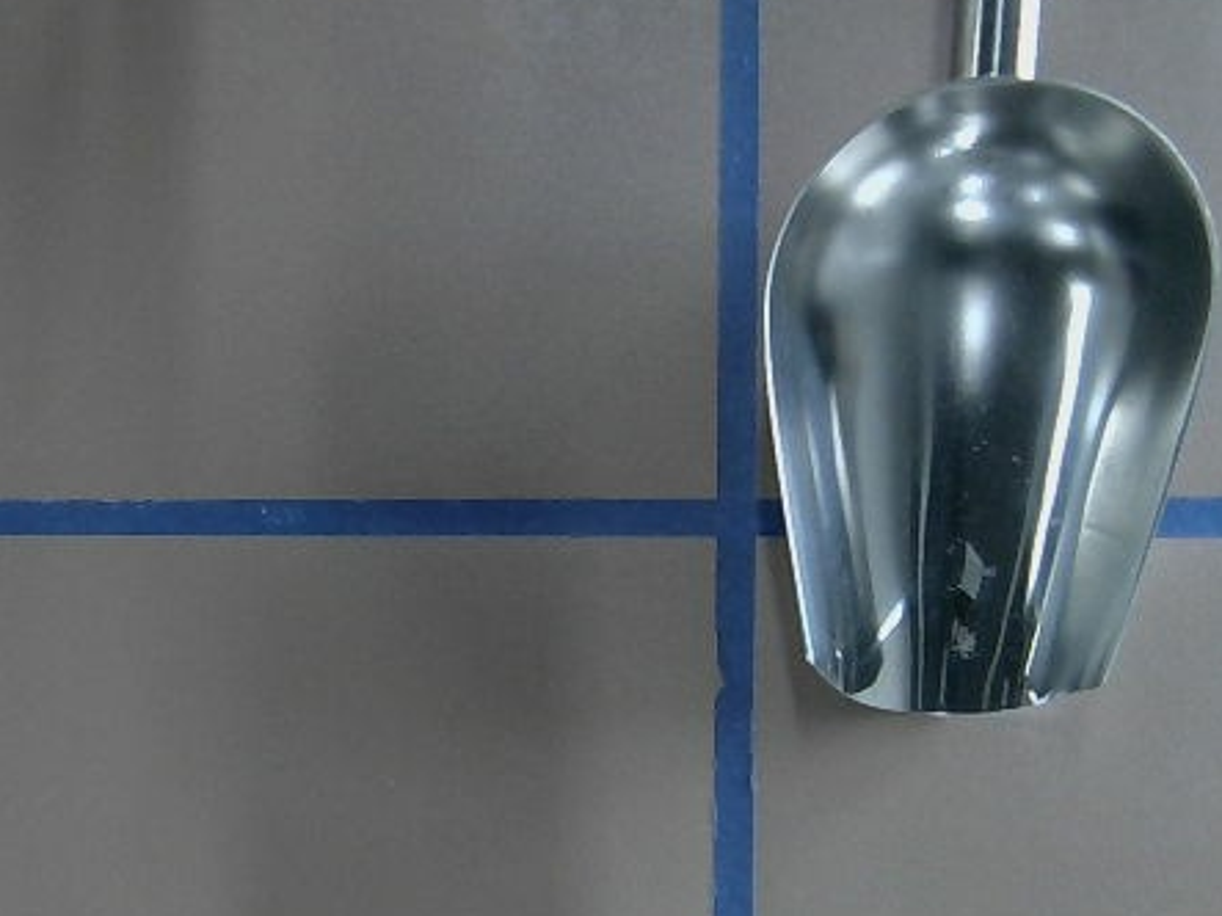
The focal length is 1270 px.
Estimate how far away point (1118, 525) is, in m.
0.296
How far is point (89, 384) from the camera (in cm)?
36.0
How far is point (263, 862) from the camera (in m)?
0.348
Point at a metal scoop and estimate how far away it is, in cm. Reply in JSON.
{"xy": [986, 390], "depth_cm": 29.9}
